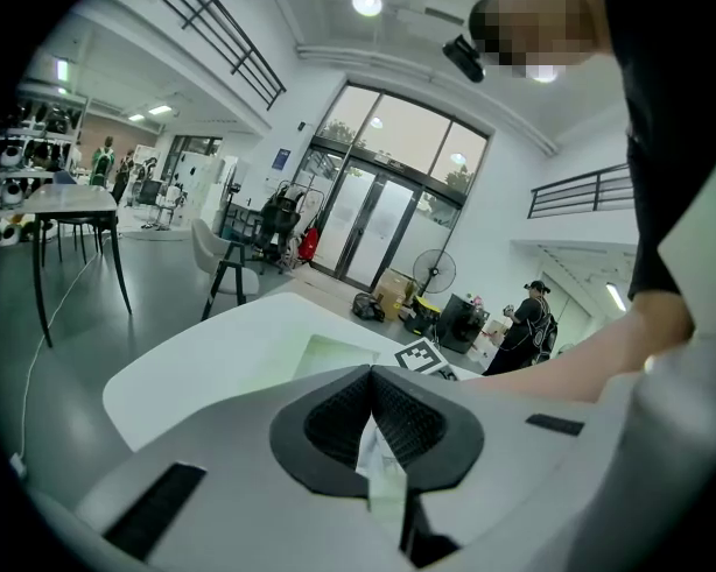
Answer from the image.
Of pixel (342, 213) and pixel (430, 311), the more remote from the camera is pixel (342, 213).
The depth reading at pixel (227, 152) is 3.0 m.
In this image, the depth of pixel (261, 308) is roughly 0.5 m.
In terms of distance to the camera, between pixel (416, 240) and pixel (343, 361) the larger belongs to pixel (416, 240).
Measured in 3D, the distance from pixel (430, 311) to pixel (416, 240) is 1.5 m.
